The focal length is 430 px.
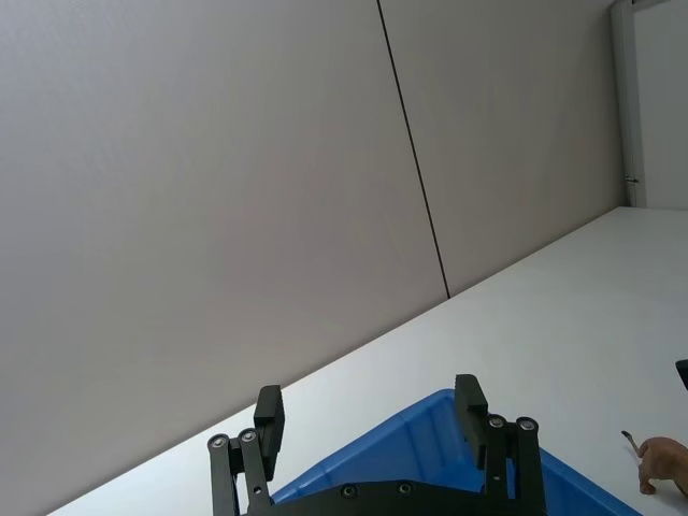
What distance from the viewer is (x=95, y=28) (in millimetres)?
418

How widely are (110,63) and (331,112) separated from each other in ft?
0.82

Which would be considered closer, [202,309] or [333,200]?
[202,309]

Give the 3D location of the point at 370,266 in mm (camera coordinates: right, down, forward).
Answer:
(35, 20, 600)

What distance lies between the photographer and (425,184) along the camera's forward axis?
2.026 ft

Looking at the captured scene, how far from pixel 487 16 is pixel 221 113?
414mm

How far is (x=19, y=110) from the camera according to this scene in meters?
0.40

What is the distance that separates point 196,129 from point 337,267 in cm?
24.5

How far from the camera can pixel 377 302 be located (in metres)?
0.62

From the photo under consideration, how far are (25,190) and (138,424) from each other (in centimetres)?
28.4

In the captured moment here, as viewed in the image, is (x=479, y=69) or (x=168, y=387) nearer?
(x=168, y=387)

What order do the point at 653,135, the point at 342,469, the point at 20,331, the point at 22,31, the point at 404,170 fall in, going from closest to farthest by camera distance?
the point at 342,469 → the point at 22,31 → the point at 20,331 → the point at 404,170 → the point at 653,135

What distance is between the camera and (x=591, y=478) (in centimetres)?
32.5

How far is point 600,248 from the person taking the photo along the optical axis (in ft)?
2.21

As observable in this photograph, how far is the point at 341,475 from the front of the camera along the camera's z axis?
0.32 m

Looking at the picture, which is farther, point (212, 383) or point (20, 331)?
point (212, 383)

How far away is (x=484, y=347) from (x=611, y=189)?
0.49m

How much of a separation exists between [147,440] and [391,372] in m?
0.30

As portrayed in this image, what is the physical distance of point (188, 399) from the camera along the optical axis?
517 millimetres

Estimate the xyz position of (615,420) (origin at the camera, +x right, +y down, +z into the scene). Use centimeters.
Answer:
(23.6, 14.8, 36.7)

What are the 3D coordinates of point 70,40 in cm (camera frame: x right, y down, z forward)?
(-27.0, -20.7, 41.1)

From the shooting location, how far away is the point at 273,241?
0.53 m

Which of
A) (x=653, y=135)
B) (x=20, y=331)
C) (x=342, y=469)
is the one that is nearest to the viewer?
(x=342, y=469)
